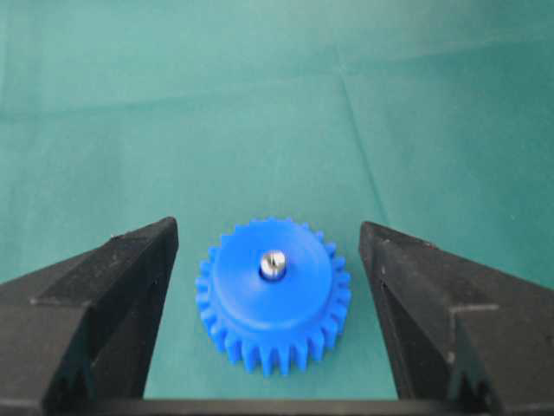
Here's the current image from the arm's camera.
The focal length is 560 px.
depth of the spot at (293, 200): 35 centimeters
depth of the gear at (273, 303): 26 centimeters
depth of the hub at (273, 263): 27 centimeters
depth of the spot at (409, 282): 12 centimeters
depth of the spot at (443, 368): 12 centimeters
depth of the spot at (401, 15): 43 centimeters
